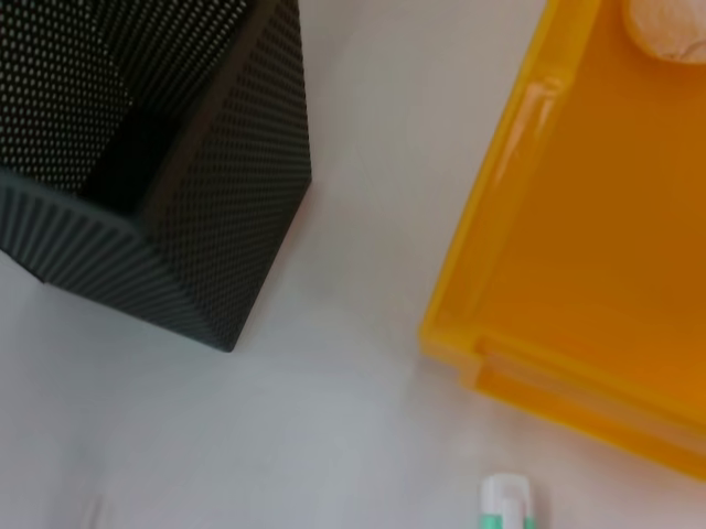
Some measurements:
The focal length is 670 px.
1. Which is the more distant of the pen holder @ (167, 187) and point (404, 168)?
My answer is point (404, 168).
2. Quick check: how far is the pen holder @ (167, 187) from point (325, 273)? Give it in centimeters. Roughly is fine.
Roughly 11 centimeters in a straight line.
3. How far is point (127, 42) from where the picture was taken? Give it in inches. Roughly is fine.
Estimated at 8 inches.
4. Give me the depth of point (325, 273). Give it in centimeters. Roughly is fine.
Depth: 23 centimeters.
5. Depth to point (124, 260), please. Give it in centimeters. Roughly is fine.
Depth: 15 centimeters.
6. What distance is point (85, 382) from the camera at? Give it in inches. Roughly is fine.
Roughly 9 inches.
